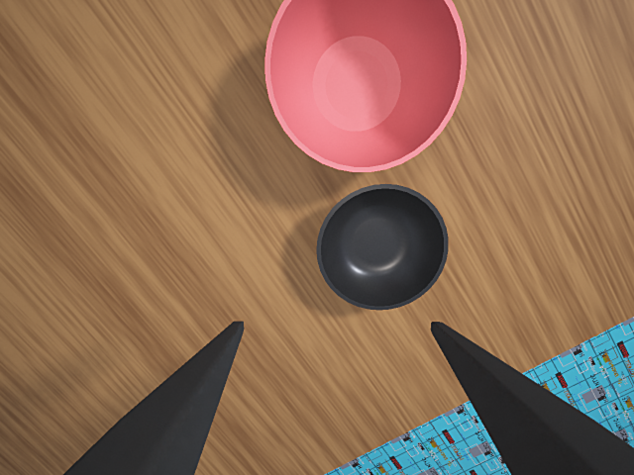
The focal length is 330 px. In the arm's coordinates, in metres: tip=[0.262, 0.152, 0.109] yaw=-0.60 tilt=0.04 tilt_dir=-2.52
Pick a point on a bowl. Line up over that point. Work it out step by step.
Bowl: pixel (382, 246)
Where the gripper would land: (329, 249)
Offset right in the image ≈ 0.041 m
Offset up in the image ≈ 0.000 m
Image right, in the arm's axes = (cos(yaw), sin(yaw)) = (cos(-0.60), sin(-0.60)) = (0.825, -0.565)
Image up, in the arm's axes = (-sin(yaw), cos(yaw)) = (0.565, 0.825)
Move = offset right × image right + offset up × image up = 0.041 × (0.825, -0.565) + 0.000 × (0.565, 0.825) = (0.034, -0.023) m
Target = tip + move = (0.262, 0.152) + (0.034, -0.023) = (0.296, 0.129) m
Length of the move = √(0.034² + (-0.023)²) = 0.041 m
Lined up already (within 0.02 m)? 0.041 ≥ 0.02, so no
